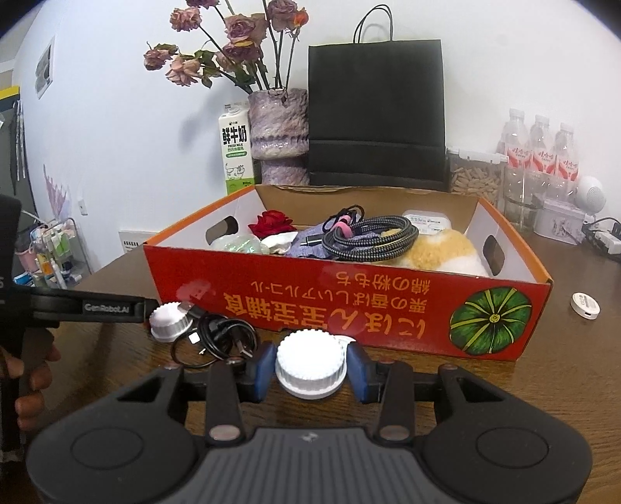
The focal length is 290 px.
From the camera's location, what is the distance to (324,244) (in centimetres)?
25.9

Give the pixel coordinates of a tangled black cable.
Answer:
(217, 337)

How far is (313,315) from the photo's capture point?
0.673 feet

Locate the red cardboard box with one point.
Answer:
[349,306]

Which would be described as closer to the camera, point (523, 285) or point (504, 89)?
point (523, 285)

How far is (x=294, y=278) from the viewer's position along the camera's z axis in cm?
19.1

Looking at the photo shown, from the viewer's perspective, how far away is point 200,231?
0.299 metres

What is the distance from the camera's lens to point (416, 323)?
18.2cm

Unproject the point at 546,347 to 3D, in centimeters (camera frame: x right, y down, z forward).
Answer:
(20.0, 5.8, 17.9)

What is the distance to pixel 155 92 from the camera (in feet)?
2.268

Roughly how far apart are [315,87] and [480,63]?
34.8cm

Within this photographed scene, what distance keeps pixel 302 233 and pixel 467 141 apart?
419 millimetres

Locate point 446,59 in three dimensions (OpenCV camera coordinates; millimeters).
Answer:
(273, -444, 404)

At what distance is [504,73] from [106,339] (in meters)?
0.766

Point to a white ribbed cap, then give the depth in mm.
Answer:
(310, 365), 132 mm

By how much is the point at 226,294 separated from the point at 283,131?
41.4 centimetres

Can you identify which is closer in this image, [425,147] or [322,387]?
[322,387]

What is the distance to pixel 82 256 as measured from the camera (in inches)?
53.57

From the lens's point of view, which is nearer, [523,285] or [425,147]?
[523,285]

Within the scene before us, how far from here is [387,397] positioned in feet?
0.236
